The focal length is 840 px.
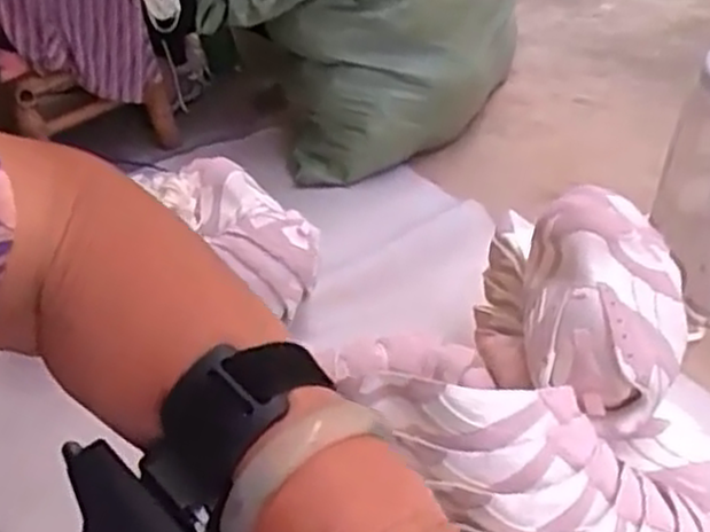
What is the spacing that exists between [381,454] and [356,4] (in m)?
1.126

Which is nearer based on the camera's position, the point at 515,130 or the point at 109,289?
the point at 109,289

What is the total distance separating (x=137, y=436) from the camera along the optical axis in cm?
31.1

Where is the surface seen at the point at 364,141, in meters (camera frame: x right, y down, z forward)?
(0.015, -0.211, 1.414)

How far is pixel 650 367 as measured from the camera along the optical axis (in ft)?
2.440

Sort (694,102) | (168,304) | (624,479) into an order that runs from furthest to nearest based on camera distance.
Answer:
1. (694,102)
2. (624,479)
3. (168,304)

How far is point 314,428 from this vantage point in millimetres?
272

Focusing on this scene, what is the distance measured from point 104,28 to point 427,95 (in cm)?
57.3

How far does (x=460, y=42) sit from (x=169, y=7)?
1.757ft

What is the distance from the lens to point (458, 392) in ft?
2.278

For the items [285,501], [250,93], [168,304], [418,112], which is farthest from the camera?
[250,93]

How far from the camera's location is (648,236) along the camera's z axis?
80.9cm

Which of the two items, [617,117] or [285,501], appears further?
[617,117]

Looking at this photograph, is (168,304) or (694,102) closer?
(168,304)

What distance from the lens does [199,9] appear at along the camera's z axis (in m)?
1.353

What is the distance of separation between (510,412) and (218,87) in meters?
1.376

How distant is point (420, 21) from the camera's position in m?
1.322

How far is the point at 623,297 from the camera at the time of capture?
30.31 inches

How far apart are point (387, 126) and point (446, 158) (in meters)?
0.197

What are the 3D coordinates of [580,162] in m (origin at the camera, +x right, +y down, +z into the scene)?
(0.403, -0.186, 1.497)

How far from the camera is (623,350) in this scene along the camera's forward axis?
74.0cm

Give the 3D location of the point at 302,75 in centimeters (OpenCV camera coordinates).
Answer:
(-9.1, -33.0, 143.3)

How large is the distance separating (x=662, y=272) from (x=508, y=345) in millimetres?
193
